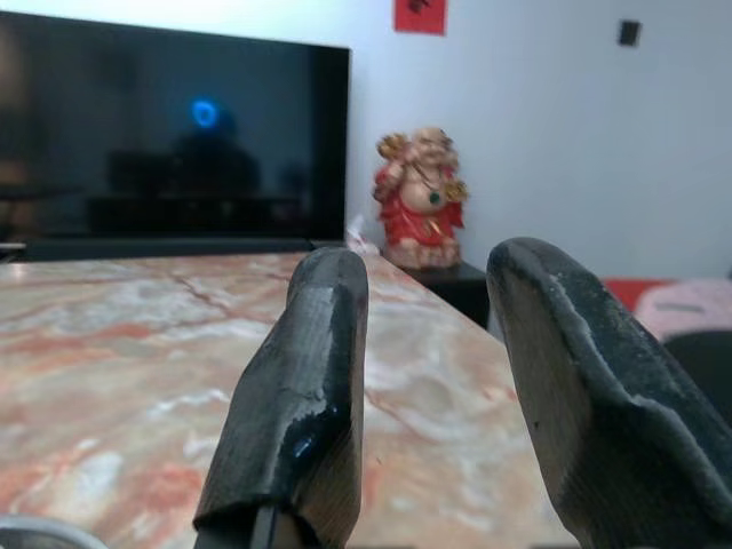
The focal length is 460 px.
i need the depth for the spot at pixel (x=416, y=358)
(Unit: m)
approx. 0.494 m

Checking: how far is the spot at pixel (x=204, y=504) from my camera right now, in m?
approx. 0.070 m

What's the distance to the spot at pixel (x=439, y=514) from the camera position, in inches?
approx. 11.2 in

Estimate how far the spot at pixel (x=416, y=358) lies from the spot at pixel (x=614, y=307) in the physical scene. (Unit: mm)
approx. 434 mm

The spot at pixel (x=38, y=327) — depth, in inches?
approx. 20.8 in

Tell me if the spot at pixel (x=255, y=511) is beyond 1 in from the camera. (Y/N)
Y

